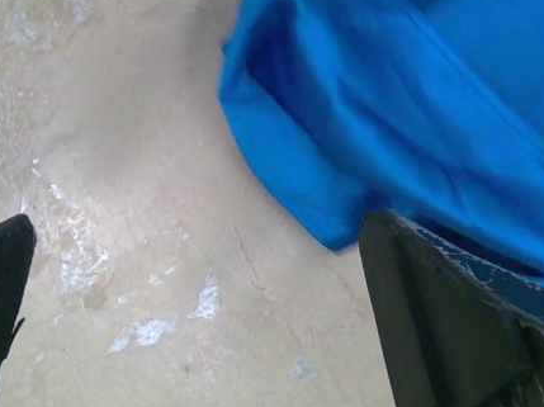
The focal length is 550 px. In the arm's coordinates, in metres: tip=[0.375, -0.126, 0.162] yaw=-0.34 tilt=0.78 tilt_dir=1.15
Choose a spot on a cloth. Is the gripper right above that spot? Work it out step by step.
Cloth: at (492, 71)
Going straight down, the gripper lands at: (195, 162)
Offset right in the picture ≈ 0.160 m
Offset up in the picture ≈ 0.050 m
Picture right, in the arm's axes = (cos(yaw), sin(yaw)) = (cos(-0.34), sin(-0.34)) = (0.943, -0.333)
Picture up, in the arm's axes = (-sin(yaw), cos(yaw)) = (0.333, 0.943)
Move = offset right * picture right + offset up * picture up = 0.160 * (0.943, -0.333) + 0.050 * (0.333, 0.943) = (0.168, -0.006) m
New position = tip + move = (0.375, -0.126) + (0.168, -0.006) = (0.543, -0.132) m
Length of the move = sqrt(0.168^2 + (-0.006)^2) = 0.168 m
Lined up (within 0.02 m)? 0.168 >= 0.02, so no
